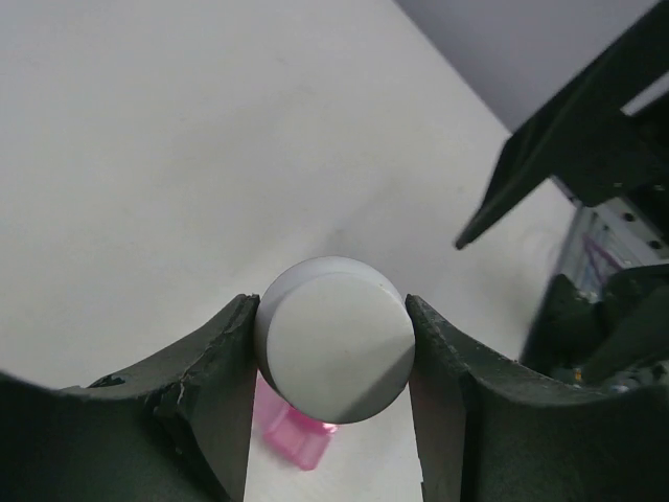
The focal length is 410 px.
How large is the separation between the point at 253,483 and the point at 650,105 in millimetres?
310

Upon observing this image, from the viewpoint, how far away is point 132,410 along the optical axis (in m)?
0.053

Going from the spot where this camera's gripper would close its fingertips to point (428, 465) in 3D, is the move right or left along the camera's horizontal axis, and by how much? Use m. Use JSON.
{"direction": "right", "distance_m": 0.025}

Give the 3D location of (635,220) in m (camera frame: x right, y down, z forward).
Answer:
(0.162, -0.019, 0.218)

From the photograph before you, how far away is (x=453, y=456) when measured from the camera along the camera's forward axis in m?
0.086

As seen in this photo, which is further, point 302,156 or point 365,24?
point 365,24

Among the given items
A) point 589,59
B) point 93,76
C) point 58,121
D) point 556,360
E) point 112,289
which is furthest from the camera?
point 589,59

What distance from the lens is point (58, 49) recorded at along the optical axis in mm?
322

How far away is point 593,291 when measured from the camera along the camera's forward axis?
56.5cm

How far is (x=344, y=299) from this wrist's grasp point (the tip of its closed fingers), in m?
0.044

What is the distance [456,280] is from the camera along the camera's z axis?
0.446 m

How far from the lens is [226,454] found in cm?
9.7

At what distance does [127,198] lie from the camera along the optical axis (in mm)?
303

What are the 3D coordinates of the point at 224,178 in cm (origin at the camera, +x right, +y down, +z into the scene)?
(-9.5, -6.6, 35.2)

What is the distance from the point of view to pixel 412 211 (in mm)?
455

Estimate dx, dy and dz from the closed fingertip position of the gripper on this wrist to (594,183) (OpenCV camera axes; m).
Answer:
(0.136, -0.056, 0.064)

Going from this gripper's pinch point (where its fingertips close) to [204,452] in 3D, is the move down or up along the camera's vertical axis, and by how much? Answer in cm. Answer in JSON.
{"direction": "down", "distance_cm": 2.1}

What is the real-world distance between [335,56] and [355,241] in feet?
0.817

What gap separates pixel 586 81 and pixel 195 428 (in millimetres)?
190

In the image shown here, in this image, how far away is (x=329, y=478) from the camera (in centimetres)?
29.6

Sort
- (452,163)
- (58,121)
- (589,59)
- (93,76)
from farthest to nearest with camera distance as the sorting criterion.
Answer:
(589,59) > (452,163) > (93,76) > (58,121)

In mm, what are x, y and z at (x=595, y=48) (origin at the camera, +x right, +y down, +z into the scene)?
(359, -285, 559)

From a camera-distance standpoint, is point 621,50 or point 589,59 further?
point 589,59

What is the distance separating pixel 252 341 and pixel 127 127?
0.279 meters

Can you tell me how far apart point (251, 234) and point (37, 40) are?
0.223 m

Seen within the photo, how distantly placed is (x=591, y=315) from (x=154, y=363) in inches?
18.57

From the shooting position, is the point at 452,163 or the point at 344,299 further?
the point at 452,163
